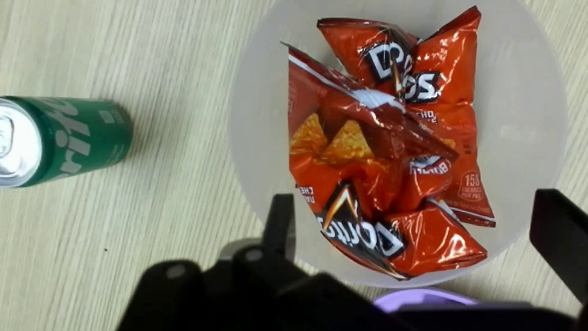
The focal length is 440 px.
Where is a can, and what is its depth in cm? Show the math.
Position in the image: (32, 140)
Edges: (44, 97), (44, 181)
Apparent span = 181 - 97 = 84 px
True span ≈ 5.5 cm
Distance from the camera = focal length · true span / apparent span = 440 · 5.5 / 84 = 28.8 cm
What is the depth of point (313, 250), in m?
0.310
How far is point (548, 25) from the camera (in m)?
0.335
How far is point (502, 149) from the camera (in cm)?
33.7
